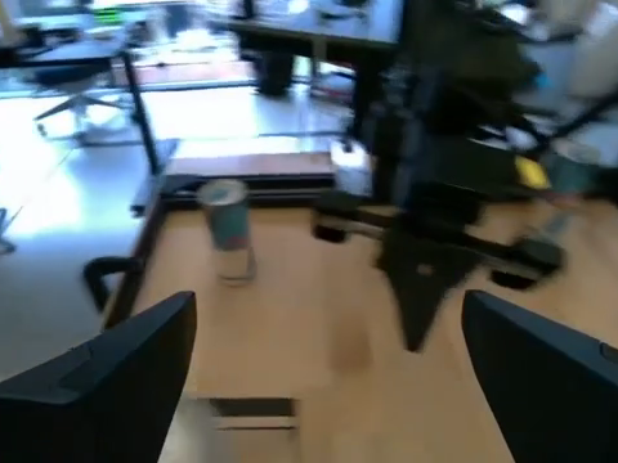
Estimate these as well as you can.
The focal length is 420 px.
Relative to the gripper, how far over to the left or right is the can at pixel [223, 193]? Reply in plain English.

To be in line with the can at pixel [223, 193], the fingertips should slide 80 millimetres to the left.

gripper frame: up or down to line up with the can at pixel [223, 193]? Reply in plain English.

In the end effector's frame, pointing straight at the can at pixel [223, 193] requires the gripper to move down.

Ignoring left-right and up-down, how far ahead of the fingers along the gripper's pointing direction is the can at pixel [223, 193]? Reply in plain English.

In the gripper's forward direction, the gap from the tips to the can at pixel [223, 193] measures 370 millimetres.

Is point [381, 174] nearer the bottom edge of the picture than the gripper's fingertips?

No.

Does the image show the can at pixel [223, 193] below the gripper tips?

No.

